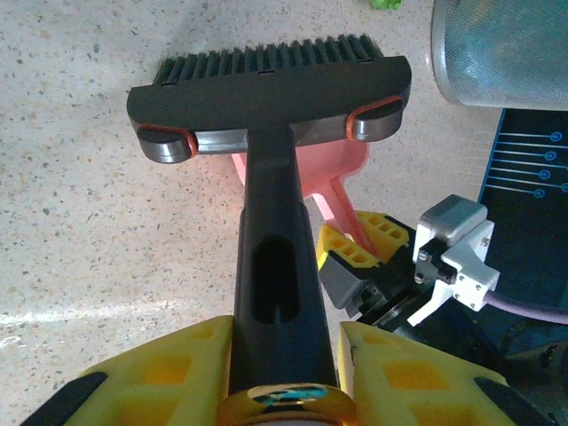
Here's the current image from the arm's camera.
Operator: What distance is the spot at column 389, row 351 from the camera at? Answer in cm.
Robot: Approximately 7.2 centimetres.
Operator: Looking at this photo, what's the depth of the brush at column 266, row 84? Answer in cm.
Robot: Approximately 15.9 centimetres.
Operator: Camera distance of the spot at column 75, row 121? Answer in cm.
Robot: Approximately 21.1 centimetres.
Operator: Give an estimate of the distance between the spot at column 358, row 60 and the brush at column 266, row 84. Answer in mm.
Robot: Approximately 46 millimetres.
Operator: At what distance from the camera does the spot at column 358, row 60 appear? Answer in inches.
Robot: Approximately 6.5 inches.
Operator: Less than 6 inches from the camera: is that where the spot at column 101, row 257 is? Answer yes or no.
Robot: No.
